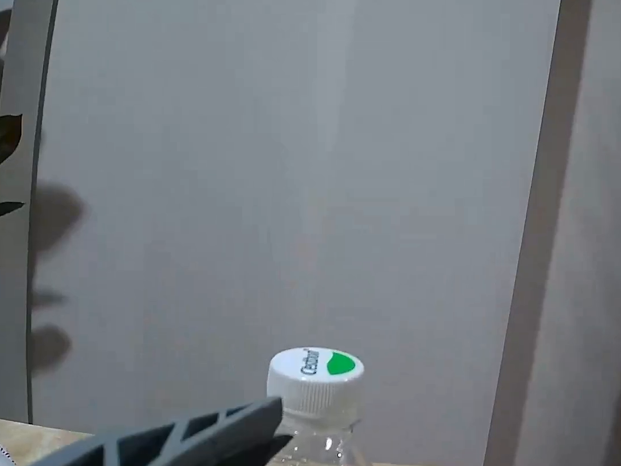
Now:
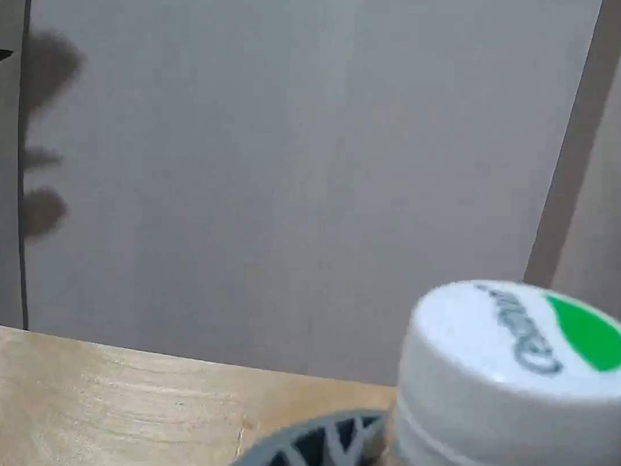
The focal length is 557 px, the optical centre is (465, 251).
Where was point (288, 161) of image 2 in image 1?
[274, 289]
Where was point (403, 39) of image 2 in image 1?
[369, 176]
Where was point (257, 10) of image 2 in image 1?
[242, 158]
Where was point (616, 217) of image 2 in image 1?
[582, 316]
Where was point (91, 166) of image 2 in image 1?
[94, 303]
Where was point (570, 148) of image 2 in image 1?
[531, 256]
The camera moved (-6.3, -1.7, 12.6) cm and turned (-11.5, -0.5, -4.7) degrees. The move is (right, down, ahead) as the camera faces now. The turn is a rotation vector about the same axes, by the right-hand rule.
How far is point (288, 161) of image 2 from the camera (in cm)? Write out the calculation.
Match in image 1: (274, 289)
Lens distortion: small
Corrected for the turn = (274, 289) rotated by (11.5, 0.5, 4.7) degrees = (280, 161)
Disparity in x = 280 - 288 = -8 px, too small to triangulate
Estimated depth ≈ 138.7 cm
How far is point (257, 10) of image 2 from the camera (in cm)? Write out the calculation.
Match in image 1: (242, 158)
Lens distortion: too large to triangulate
Estimated depth ≈ 125.6 cm
